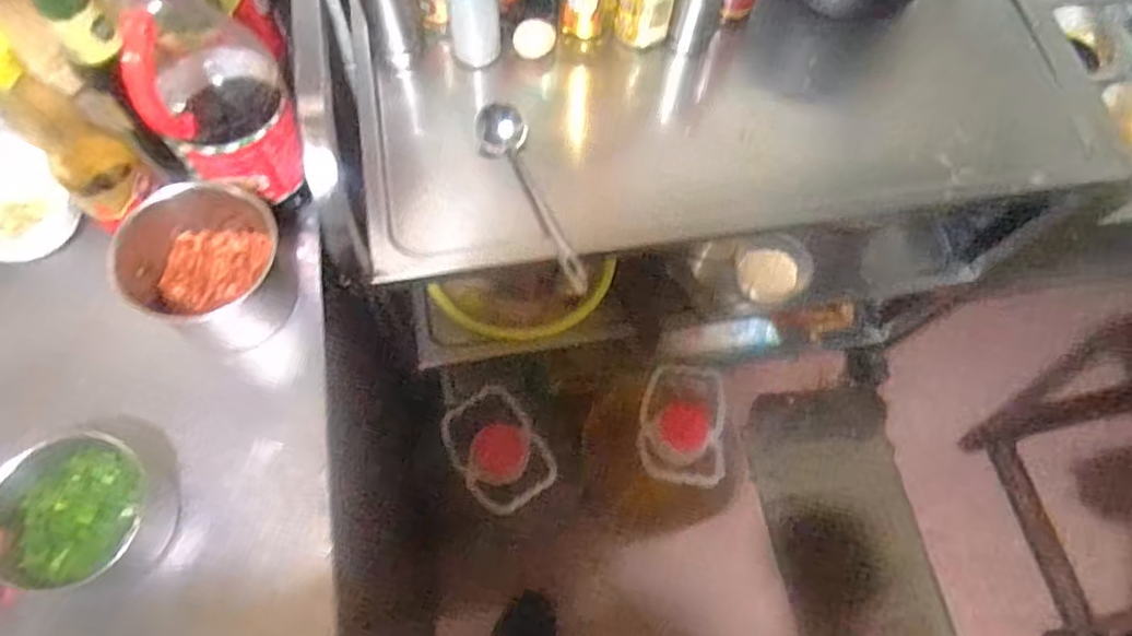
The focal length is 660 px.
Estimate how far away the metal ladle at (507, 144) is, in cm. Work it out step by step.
Edge pixels: (495, 101), (575, 295)
Real size ≈ 23.1 cm
Apparent size = √((575 - 495)² + (295 - 101)²) = 210 px
Distance from the camera = focal length · real size / apparent size = 660 · 23.1 / 210 = 72.6 cm
